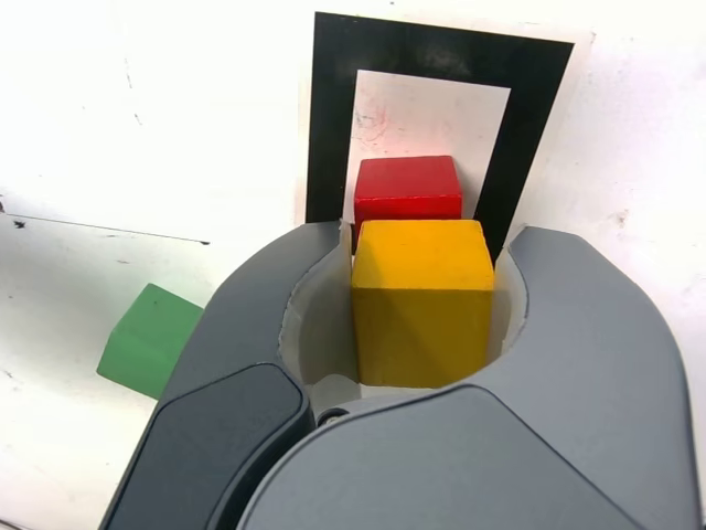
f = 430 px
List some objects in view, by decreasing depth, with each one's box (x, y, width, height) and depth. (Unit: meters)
1. green cube: [97, 284, 106, 115], 0.217 m
2. red cube: [354, 156, 108, 81], 0.163 m

